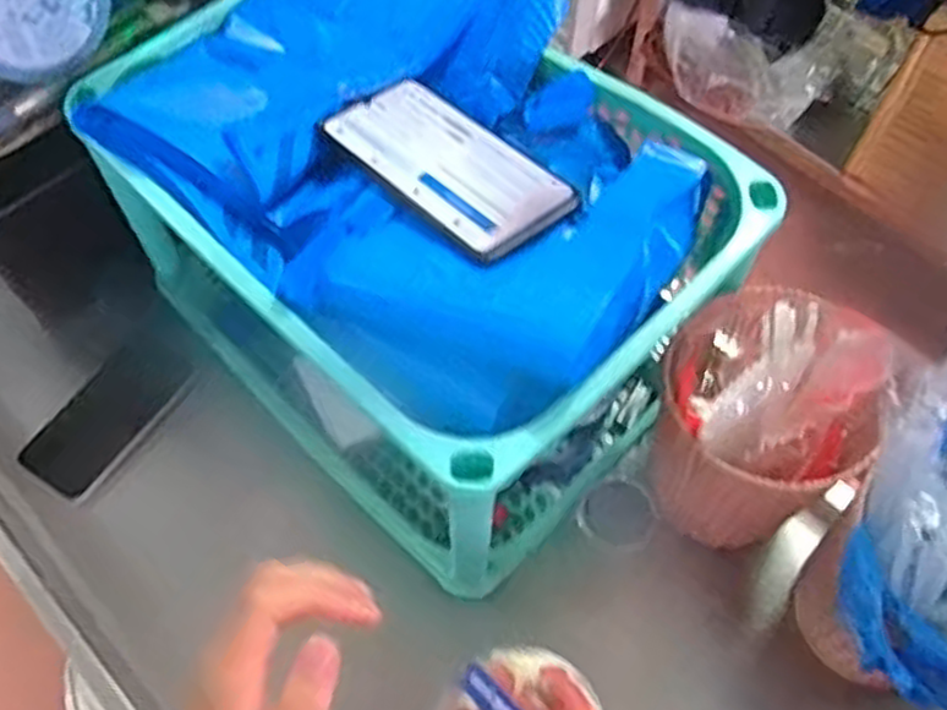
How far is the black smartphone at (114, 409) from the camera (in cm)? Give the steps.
Edge pixels: (171, 350), (44, 483)
Physical size across the view ≈ 15.2 cm
Size in pixels = √((171 − 44)² + (483 − 350)²) = 184 px
Focal length ≈ 880 px
Depth = focal length × physical size / size in pixels = 880 × 15.2 / 184 = 72.7 cm
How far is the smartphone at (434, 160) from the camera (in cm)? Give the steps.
Edge pixels: (367, 98), (537, 234)
Physical size across the view ≈ 12.9 cm
Size in pixels = √((537 − 367)² + (234 − 98)²) = 218 px
Depth = focal length × physical size / size in pixels = 880 × 12.9 / 218 = 52.1 cm
